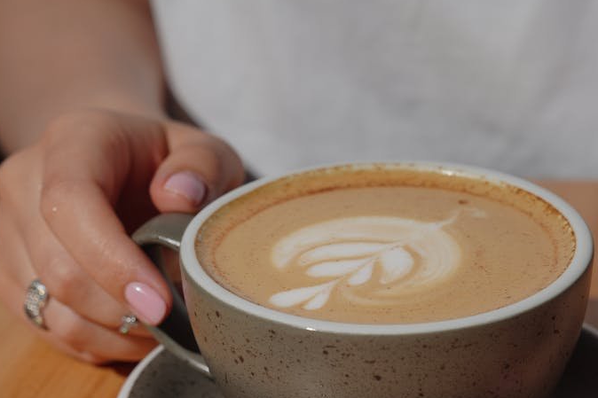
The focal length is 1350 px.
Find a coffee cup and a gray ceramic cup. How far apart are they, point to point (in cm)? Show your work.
Coffee cup: pixel (381, 318), depth ~ 35.4 cm
Gray ceramic cup: pixel (377, 370), depth ~ 33.9 cm
Offset across the image ~ 1.3 cm
Depth offset = 35.4 - 33.9 = 1.5 cm
Total distance = sqrt(offset across the image**2 + depth offset**2) = sqrt(1.3**2 + 1.5**2) = 2.0 cm
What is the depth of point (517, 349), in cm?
35.0
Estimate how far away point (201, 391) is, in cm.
42.9
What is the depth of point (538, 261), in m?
0.380
